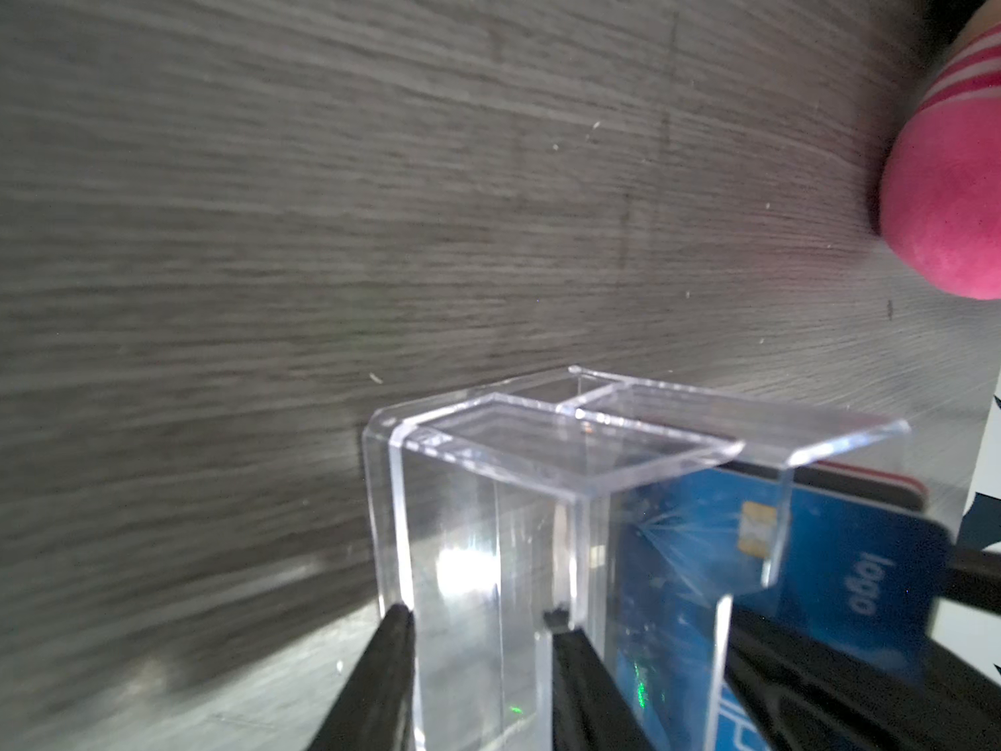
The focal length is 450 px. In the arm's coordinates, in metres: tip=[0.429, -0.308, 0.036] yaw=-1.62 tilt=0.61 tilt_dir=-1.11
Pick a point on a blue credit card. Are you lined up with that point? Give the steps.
Blue credit card: pixel (857, 589)
Spot straight below the gripper: (427, 595)
Offset right in the image ≈ 0.057 m
Offset up in the image ≈ 0.017 m
Image right, in the arm's axes = (cos(yaw), sin(yaw)) = (cos(-1.62), sin(-1.62)) = (-0.049, -0.999)
Image up, in the arm's axes = (-sin(yaw), cos(yaw)) = (0.999, -0.049)
Move = offset right * image right + offset up * image up = 0.057 * (-0.049, -0.999) + 0.017 * (0.999, -0.049) = (0.014, -0.058) m
Target = tip + move = (0.429, -0.308) + (0.014, -0.058) = (0.443, -0.366) m
Distance to move = sqrt(0.014^2 + (-0.058)^2) = 0.060 m
Lined up (within 0.02 m)? 0.060 >= 0.02, so no
